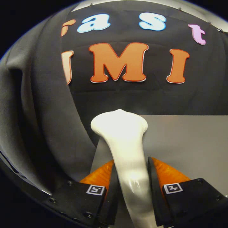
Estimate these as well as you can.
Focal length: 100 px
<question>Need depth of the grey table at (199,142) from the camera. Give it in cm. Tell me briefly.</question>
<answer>The depth of the grey table at (199,142) is 16.6 cm.</answer>
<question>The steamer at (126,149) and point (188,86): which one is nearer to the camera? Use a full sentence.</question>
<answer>Of point (188,86) and the steamer at (126,149), the one nearer the lens is the steamer at (126,149).</answer>
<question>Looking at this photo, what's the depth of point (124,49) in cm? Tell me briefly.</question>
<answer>In camera coordinates, point (124,49) has a depth of 54.9 cm.</answer>
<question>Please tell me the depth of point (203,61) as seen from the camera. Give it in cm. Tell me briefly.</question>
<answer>The image puts point (203,61) at a depth of 49.5 cm.</answer>
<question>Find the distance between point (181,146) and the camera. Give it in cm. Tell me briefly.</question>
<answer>The range from the camera to point (181,146) is 16.9 cm.</answer>
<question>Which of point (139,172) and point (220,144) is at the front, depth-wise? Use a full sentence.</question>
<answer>Of point (139,172) and point (220,144), nearest the camera position is point (139,172).</answer>
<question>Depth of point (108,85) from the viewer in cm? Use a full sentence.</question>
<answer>The estimated depth of point (108,85) from the camera is 71.0 cm.</answer>
